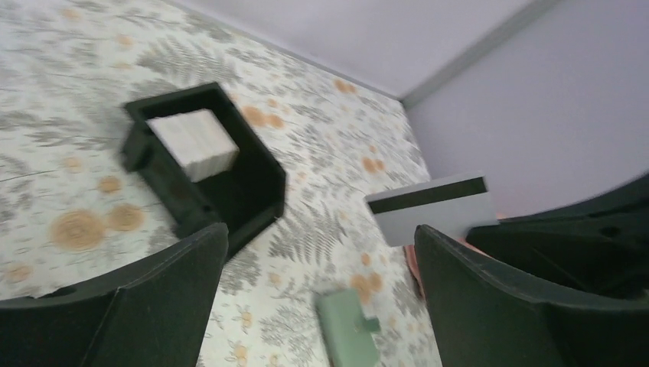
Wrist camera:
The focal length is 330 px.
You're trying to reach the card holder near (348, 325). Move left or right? right
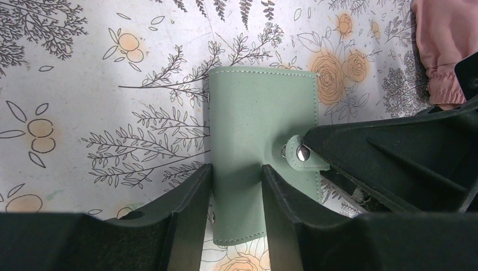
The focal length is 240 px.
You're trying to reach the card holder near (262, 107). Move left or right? right
